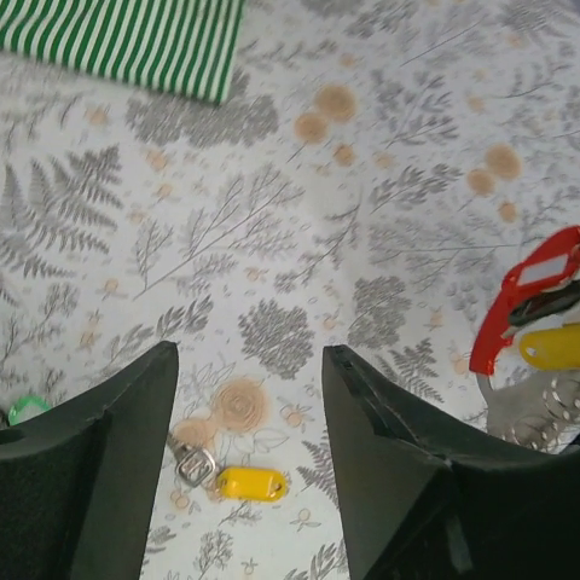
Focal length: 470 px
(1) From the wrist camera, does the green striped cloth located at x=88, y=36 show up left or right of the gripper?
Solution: left
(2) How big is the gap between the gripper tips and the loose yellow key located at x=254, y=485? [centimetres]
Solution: 20.8
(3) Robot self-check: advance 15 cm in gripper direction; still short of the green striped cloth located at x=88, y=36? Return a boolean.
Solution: true
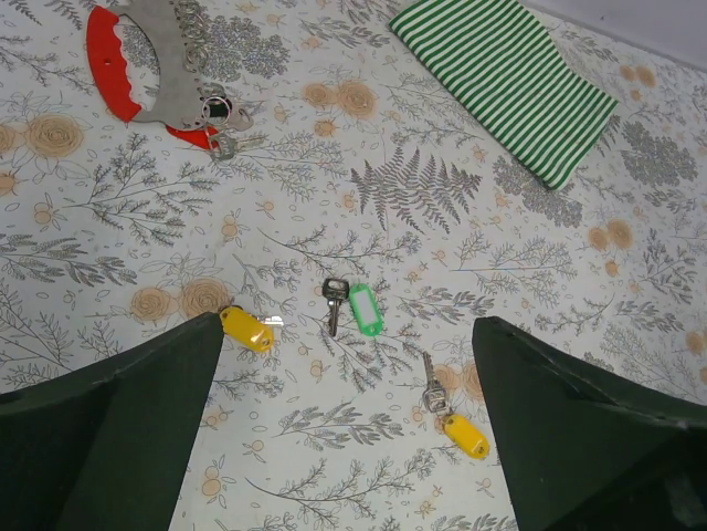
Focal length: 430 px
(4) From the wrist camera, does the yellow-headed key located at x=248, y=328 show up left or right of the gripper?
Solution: left
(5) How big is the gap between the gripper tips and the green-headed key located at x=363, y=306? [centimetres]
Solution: 24.1
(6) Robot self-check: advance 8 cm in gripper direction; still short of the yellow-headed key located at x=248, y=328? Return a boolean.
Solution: true
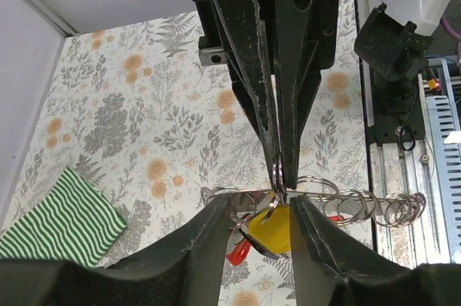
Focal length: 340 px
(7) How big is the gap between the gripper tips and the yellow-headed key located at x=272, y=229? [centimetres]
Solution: 1.9
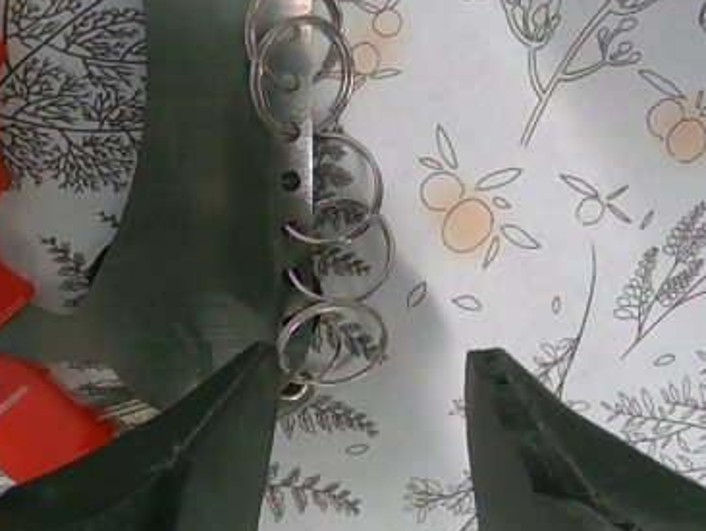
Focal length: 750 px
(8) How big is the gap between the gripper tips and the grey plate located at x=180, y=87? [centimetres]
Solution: 6.8
